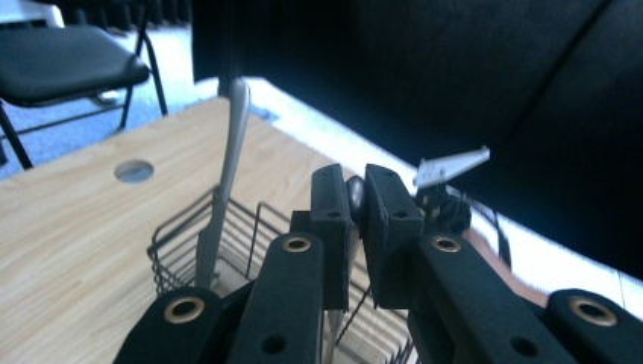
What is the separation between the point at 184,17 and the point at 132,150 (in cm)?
227.7

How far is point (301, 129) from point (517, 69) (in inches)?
40.88

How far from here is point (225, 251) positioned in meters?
0.398

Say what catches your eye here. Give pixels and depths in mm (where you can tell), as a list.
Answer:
- utensil (354,194)
- knife (219,197): 286 mm

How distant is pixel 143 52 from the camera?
1.071 metres

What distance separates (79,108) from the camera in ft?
4.699

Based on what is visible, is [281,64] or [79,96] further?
[281,64]

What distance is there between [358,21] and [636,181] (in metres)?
1.056

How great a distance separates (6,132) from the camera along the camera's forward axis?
32.51 inches

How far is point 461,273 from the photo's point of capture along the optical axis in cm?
6.3

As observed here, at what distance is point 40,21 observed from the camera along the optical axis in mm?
1550

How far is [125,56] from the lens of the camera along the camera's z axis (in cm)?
100.6

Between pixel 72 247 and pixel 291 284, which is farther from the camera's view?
pixel 72 247

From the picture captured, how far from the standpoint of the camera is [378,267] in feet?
0.268

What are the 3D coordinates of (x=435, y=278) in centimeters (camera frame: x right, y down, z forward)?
(2.2, 1.8, 6.3)

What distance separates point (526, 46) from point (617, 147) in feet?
1.366

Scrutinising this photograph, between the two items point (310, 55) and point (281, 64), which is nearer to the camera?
point (310, 55)

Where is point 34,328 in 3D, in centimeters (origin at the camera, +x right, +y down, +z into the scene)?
(-26.1, 13.3, 29.8)
